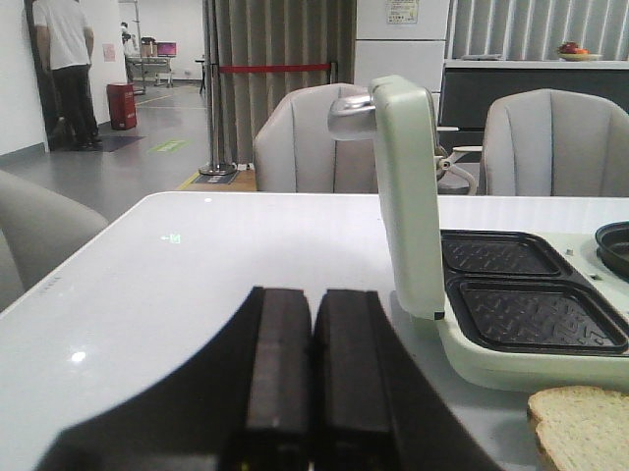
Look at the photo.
What distance separates the open lid seen at column 408, row 196 from the camera?
=> The estimated depth of the open lid seen at column 408, row 196 from the camera is 31.7 centimeters.
Give me the depth of pixel column 260, row 134.
=> Pixel column 260, row 134 appears at a camera distance of 142.3 centimeters.
What is the depth value of pixel column 414, row 89?
=> Pixel column 414, row 89 sits 32.1 centimeters from the camera.
Distance between pixel column 414, row 89 and the open lid seen at column 408, row 196 please
=> The straight-line distance between pixel column 414, row 89 and the open lid seen at column 408, row 196 is 7.1 centimeters.
From the camera, how far is pixel column 168, row 259?
=> In camera coordinates, pixel column 168, row 259 has a depth of 65.5 centimeters.
